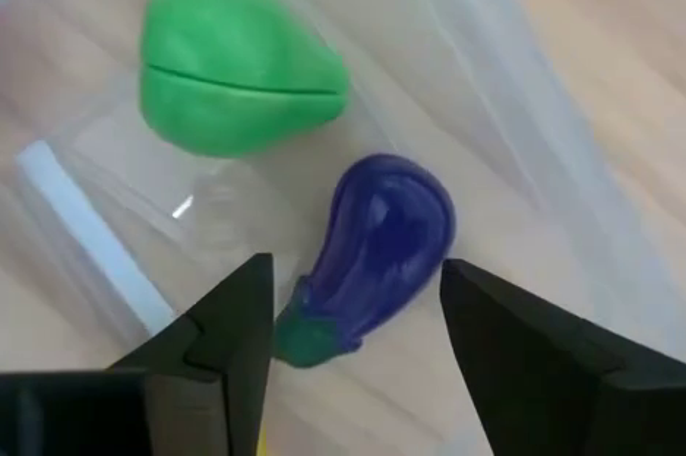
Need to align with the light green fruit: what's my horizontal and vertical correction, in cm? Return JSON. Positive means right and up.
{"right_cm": -2.9, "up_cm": 4.6}
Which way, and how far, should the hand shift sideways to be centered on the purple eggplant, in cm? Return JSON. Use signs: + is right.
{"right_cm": 0.8}
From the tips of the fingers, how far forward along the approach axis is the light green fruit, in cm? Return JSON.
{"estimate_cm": 3.1}
